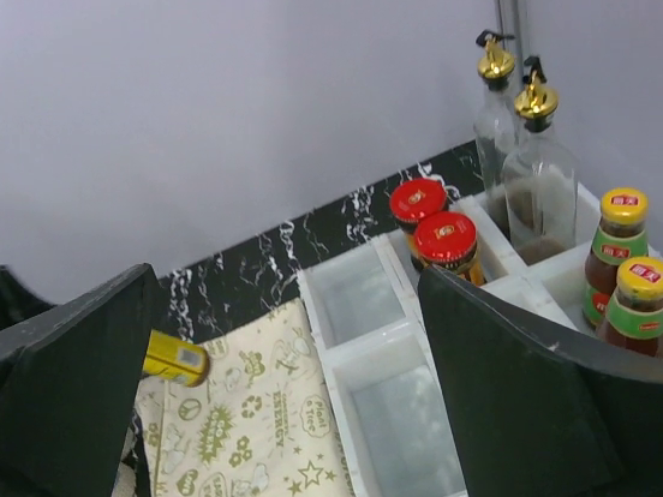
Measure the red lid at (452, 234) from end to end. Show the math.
True size ≈ 6.3 cm
Edge pixels: (419, 249), (474, 225)
Size in the image = √((474 - 419)² + (249 - 225)²) = 60 px
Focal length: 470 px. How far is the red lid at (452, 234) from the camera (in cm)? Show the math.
Distance = focal length · true size / size in the image = 470 · 6.3 / 60 = 49.4 cm
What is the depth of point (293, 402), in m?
0.56
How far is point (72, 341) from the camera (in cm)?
9.5
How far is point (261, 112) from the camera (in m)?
0.69
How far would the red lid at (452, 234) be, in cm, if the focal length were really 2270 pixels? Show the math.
Distance = focal length · true size / size in the image = 2270 · 6.3 / 60 = 238.3 cm
